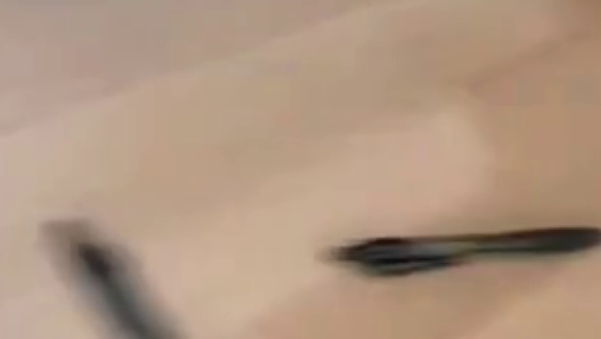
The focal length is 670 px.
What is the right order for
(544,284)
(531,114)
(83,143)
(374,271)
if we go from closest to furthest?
(83,143)
(374,271)
(544,284)
(531,114)

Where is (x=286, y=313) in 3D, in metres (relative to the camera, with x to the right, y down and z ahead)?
(-0.005, 0.053, 0.242)

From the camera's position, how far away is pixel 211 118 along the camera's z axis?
0.844 feet

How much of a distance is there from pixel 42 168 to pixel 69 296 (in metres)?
0.043

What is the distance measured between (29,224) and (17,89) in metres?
0.046

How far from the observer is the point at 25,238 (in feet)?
0.730

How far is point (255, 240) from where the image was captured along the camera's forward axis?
24.7 cm

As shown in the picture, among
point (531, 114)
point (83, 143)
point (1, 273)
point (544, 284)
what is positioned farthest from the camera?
point (531, 114)

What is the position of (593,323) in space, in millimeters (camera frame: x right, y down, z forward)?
(135, 70, 288)

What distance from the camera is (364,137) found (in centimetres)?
27.7

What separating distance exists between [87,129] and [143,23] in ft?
0.152

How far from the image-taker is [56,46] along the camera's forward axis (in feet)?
0.808

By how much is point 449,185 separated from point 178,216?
0.115 meters

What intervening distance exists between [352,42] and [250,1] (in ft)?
0.146

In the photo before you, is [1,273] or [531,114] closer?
[1,273]

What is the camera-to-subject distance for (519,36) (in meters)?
0.325

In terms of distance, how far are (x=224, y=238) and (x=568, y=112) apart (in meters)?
0.185

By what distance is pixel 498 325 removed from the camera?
27.1 cm

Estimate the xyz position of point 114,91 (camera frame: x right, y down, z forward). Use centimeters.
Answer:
(-6.4, -2.6, 24.8)

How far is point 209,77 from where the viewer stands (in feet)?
0.860

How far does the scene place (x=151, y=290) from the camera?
230 millimetres

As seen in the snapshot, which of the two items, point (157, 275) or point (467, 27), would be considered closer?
point (157, 275)
